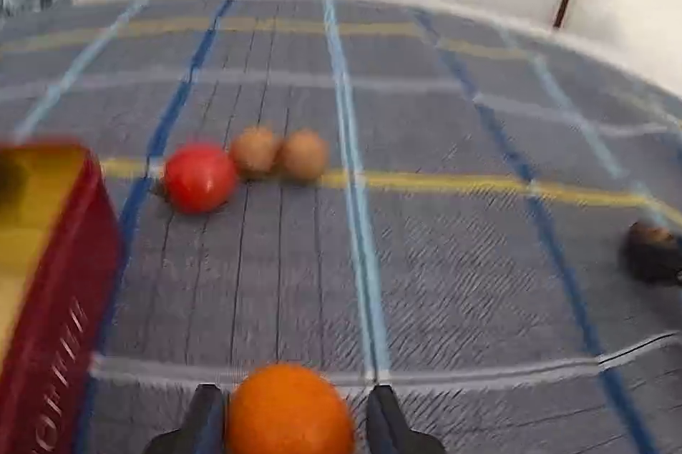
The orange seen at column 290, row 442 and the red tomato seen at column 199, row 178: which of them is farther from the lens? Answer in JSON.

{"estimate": "red tomato"}

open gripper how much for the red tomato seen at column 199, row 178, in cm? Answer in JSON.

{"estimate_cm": 3.2}

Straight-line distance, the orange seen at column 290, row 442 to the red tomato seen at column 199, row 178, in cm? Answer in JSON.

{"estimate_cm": 11.9}

